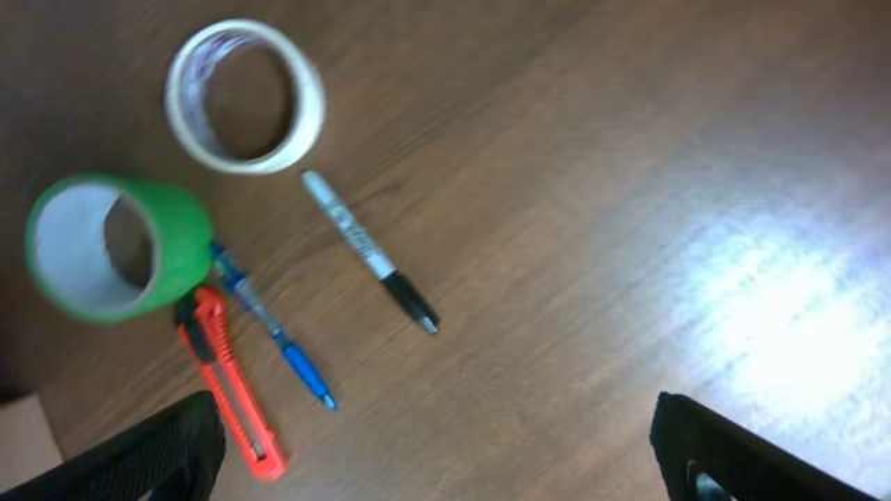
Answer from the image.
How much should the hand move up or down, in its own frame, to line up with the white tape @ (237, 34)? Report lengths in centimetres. The up/down move of the end effector in its own frame that lines it up with the white tape @ (237, 34) is 7.7 centimetres up.
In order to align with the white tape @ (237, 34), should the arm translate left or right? Measured against the claw, the white tape @ (237, 34) lies left.
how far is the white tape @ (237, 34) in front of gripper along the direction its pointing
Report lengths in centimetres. Ignoring sideways offset, the white tape @ (237, 34) is ahead of the fingertips along the gripper's pointing direction by 23.7 centimetres.
